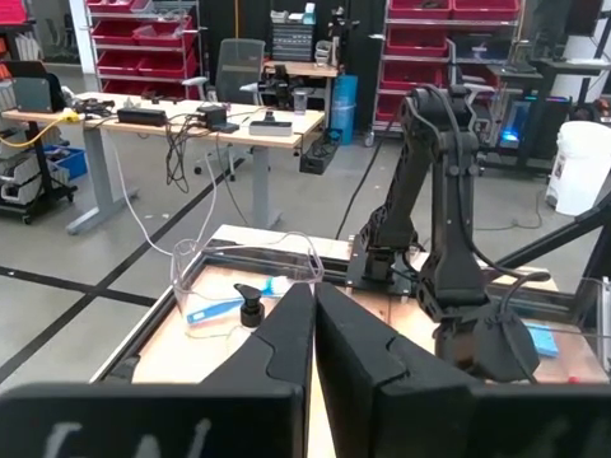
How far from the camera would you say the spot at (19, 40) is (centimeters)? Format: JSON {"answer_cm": 234.0}
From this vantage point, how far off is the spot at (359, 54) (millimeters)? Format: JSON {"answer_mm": 4304}
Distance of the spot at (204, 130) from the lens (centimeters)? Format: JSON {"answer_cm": 207.3}
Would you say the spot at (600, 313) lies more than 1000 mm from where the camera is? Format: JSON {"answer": false}
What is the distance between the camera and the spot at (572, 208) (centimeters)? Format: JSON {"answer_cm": 327.3}
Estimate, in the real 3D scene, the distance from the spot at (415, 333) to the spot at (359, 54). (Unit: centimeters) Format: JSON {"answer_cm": 410.5}
